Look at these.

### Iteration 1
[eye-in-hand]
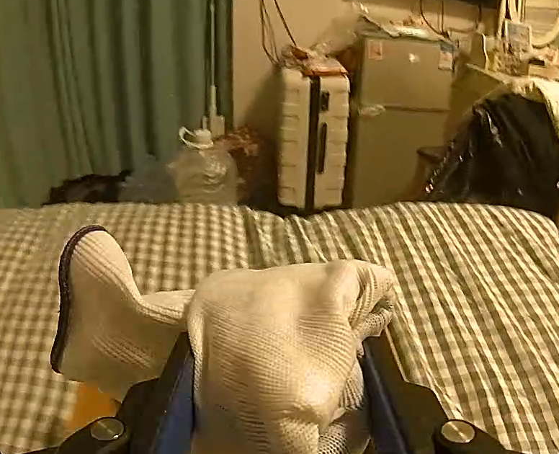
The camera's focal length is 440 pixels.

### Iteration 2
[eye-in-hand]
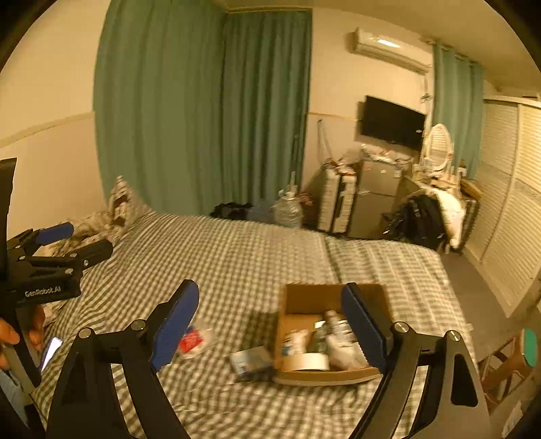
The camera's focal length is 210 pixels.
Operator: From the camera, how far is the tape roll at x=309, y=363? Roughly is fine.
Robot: 284 mm.
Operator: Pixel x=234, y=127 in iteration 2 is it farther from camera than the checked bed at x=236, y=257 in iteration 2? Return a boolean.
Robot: true
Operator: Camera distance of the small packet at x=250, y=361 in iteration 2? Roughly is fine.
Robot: Its depth is about 330 mm.
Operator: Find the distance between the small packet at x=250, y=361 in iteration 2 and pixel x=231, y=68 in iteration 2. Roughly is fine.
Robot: Around 2481 mm.
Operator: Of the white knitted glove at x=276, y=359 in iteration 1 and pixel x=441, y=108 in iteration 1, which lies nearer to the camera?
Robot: The white knitted glove at x=276, y=359 in iteration 1 is nearer the lens.
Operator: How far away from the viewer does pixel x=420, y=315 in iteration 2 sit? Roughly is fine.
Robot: Estimated at 409 mm.
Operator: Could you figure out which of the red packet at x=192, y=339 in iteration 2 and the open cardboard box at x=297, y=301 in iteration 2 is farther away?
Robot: The open cardboard box is further.
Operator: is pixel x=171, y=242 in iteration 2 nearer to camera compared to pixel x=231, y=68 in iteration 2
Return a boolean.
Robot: true
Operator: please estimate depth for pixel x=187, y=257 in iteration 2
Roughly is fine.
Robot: I'd estimate 600 mm.
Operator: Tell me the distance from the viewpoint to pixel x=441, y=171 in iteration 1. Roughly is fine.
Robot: Around 1225 mm.
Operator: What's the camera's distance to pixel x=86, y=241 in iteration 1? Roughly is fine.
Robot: About 146 mm from the camera.
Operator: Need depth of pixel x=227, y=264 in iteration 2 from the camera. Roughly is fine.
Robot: 581 mm from the camera.
